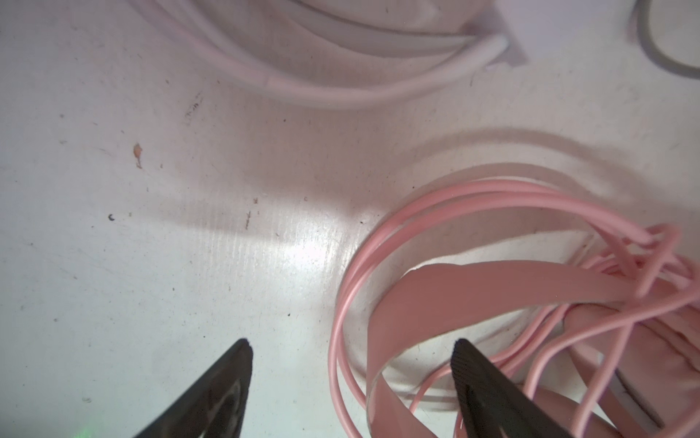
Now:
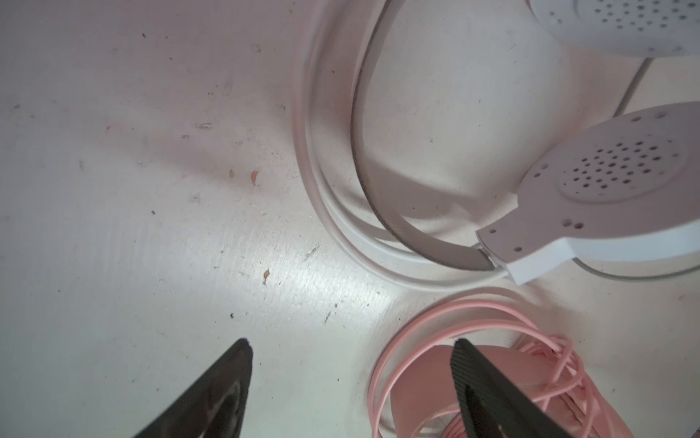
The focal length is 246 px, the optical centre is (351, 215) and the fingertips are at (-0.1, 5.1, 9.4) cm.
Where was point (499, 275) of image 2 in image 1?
[491, 43]
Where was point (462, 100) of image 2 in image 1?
out of view
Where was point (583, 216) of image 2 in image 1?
out of view
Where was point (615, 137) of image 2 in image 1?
out of view
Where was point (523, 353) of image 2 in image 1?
[585, 270]
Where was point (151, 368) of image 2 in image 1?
[36, 292]
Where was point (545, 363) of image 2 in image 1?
[624, 279]
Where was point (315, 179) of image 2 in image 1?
out of view
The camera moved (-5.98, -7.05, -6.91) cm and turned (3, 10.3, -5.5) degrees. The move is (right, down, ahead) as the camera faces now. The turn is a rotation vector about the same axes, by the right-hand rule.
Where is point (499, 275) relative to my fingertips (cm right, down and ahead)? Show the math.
In image 1: (491, 43)
Lens distortion: small
With the camera's turn undone = (491, 43) rotated by (-3, -10.3, 5.5) degrees = (447, 85)
Parallax in y = 85 − 275 = -190 px
Pixels from centre = 85 − 215 = -130 px
Depth = (focal length × move down − pixels from centre × move ahead) / parallax = (246 × (-7.05) − (-130) × (-6.91)) / (-190) = (-1734.3 − 898.3) / (-190) = -2632.6 / (-190) = 13.9 cm
Right of the camera ≈ 8.4 cm
Down from the camera ≈ 3.2 cm
Offset = (right, down, depth) − fingertips = (8.4, 3.2, 13.9) − (-0.1, 5.1, 9.4) = (8.5, -1.9, 4.5) cm
Between the fingers? no
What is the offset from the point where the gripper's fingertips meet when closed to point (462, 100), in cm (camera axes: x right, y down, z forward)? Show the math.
In image 1: out of view, so can't triangulate
Depth by eye ≈ 16.1 cm
Right of the camera ≈ 7.3 cm
Down from the camera ≈ -7.0 cm
Offset = (right, down, depth) − fingertips = (7.3, -7.0, 16.1) − (-0.1, 5.1, 9.4) = (7.4, -12.1, 6.7) cm
Between the fingers? no
